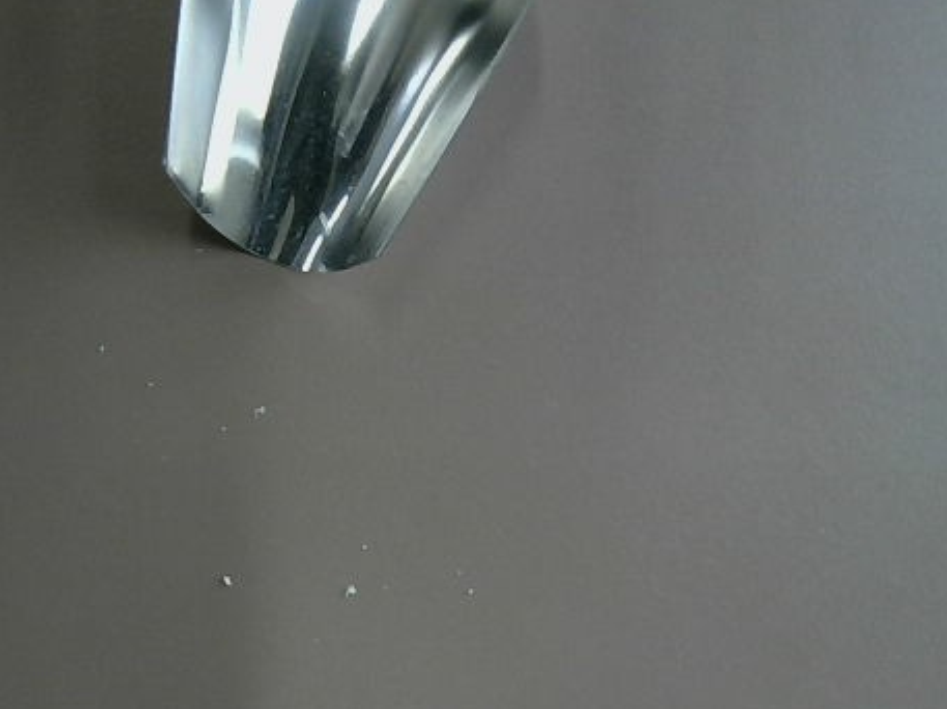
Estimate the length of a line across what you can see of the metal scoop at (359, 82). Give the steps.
Real size ≈ 8.6 cm
Edge pixels: (177, 64), (476, 95)
Apparent size = √((476 − 177)² + (95 − 64)²) = 301 px
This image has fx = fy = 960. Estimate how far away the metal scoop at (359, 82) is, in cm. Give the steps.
Depth = focal length × real size / apparent size = 960 × 8.6 / 301 = 27.4 cm
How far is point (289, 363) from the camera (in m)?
0.305
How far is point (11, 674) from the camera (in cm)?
30.8
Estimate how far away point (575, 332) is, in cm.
30.5
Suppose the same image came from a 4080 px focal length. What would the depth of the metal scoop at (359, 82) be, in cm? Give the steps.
Depth = focal length × real size / apparent size = 4080 × 8.6 / 301 = 116.6 cm
